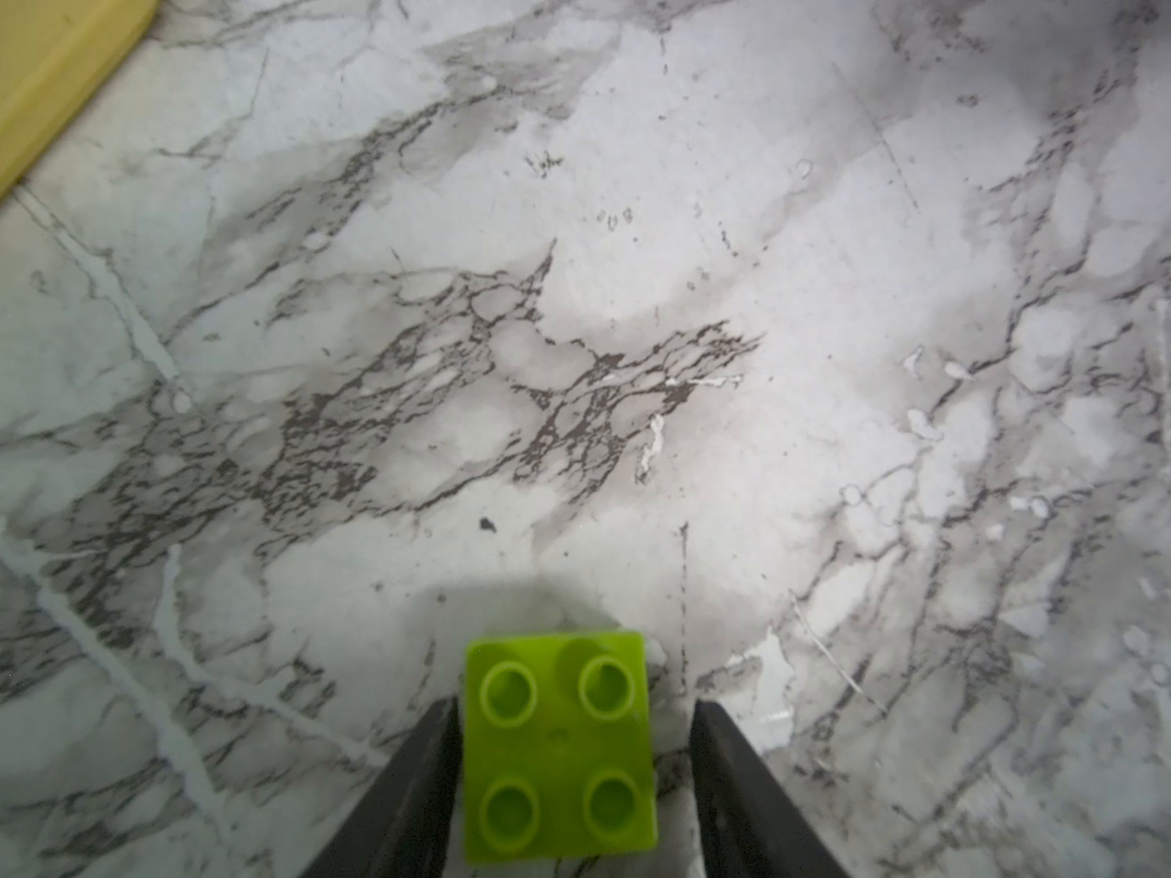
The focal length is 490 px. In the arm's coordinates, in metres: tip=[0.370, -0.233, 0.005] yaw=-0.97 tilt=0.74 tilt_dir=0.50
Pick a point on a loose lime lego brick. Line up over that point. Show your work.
Loose lime lego brick: at (560, 750)
Where the gripper would land: (569, 725)
Offset right in the picture: about -0.002 m
Offset up in the picture: about 0.000 m
Picture right, in the arm's axes = (cos(yaw), sin(yaw)) = (cos(-0.97), sin(-0.97)) = (0.565, -0.825)
Picture up, in the arm's axes = (-sin(yaw), cos(yaw)) = (0.825, 0.565)
Move = offset right * picture right + offset up * picture up = -0.002 * (0.565, -0.825) + 0.000 * (0.825, 0.565) = (-0.001, 0.002) m
Target = tip + move = (0.370, -0.233) + (-0.001, 0.002) = (0.369, -0.231) m
Distance to move = sqrt((-0.001)^2 + 0.002^2) = 0.002 m
Lined up to begin with (within 0.02 m)? 0.002 < 0.02, so yes
